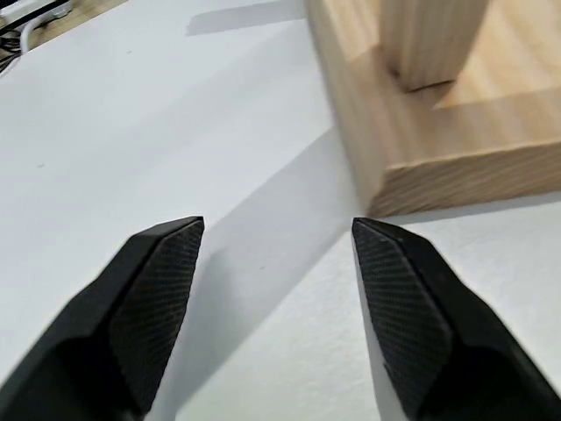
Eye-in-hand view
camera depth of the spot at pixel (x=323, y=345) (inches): 3.3
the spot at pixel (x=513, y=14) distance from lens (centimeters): 10.0
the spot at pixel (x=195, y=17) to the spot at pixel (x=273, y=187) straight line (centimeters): 20.0
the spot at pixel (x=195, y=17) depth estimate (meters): 0.225
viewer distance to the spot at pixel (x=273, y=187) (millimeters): 119
